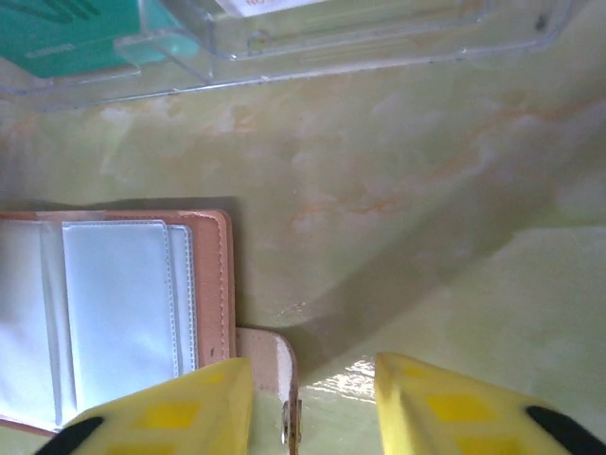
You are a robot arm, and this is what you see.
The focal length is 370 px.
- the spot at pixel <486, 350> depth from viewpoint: 0.10m
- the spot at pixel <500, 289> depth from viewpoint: 0.10m
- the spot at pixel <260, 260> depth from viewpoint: 0.12m
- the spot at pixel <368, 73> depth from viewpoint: 0.10m
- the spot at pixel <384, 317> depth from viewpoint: 0.11m
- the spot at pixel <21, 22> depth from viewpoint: 0.12m
